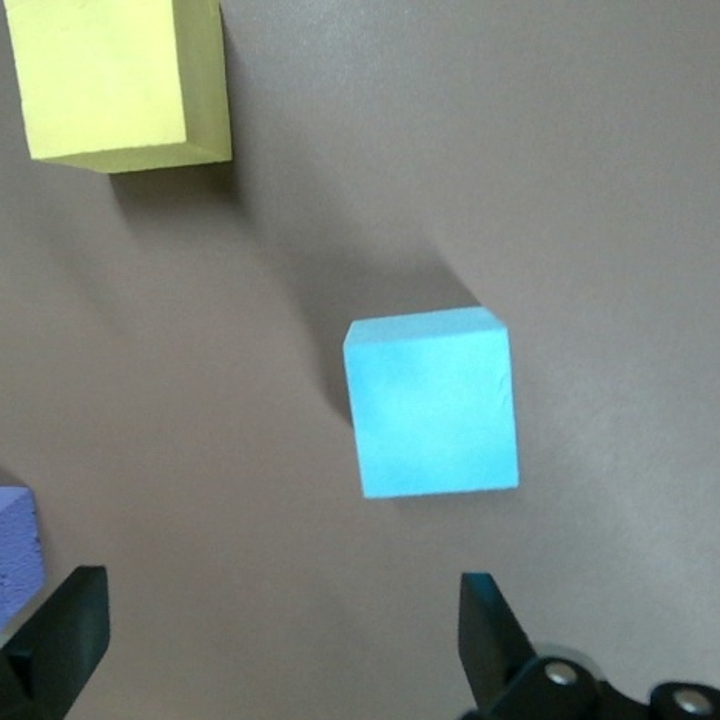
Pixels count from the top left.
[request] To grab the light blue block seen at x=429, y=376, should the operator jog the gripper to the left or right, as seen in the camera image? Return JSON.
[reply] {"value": "right"}
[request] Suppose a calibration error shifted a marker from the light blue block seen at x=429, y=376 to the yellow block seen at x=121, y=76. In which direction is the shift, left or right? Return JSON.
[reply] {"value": "left"}
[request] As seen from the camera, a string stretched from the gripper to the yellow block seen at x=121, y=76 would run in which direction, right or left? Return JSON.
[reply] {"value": "left"}
